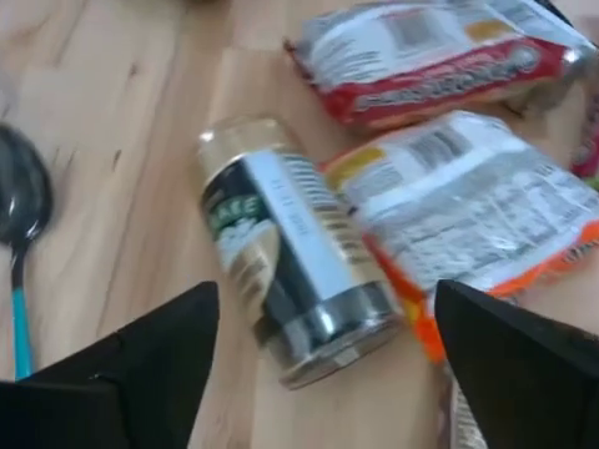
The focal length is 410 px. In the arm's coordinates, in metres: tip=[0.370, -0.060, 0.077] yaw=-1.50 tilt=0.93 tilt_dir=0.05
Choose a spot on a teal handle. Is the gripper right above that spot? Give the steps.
Teal handle: at (21, 334)
Where the gripper would land: (326, 335)
Offset right in the picture ≈ -0.134 m
Offset up in the picture ≈ 0.016 m
Picture right, in the arm's axes = (cos(yaw), sin(yaw)) = (cos(-1.50), sin(-1.50)) = (0.071, -0.997)
Picture up, in the arm's axes = (-sin(yaw), cos(yaw)) = (0.997, 0.071)
Move = offset right × picture right + offset up × picture up = -0.134 × (0.071, -0.997) + 0.016 × (0.997, 0.071) = (0.006, 0.135) m
New position = tip + move = (0.370, -0.060) + (0.006, 0.135) = (0.376, 0.075) m
Distance to move = √(0.006² + 0.135²) = 0.135 m
Lined up (within 0.02 m)? 0.135 ≥ 0.02, so no
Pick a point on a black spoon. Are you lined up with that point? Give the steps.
Black spoon: at (8, 178)
Where the gripper would land: (326, 335)
Offset right in the picture ≈ -0.156 m
Offset up in the picture ≈ 0.088 m
Picture right, in the arm's axes = (cos(yaw), sin(yaw)) = (cos(-1.50), sin(-1.50)) = (0.071, -0.997)
Picture up, in the arm's axes = (-sin(yaw), cos(yaw)) = (0.997, 0.071)
Move = offset right × picture right + offset up × picture up = -0.156 × (0.071, -0.997) + 0.088 × (0.997, 0.071) = (0.077, 0.162) m
New position = tip + move = (0.370, -0.060) + (0.077, 0.162) = (0.447, 0.102) m
Distance to move = √(0.077² + 0.162²) = 0.179 m
Lined up (within 0.02 m)? 0.179 ≥ 0.02, so no
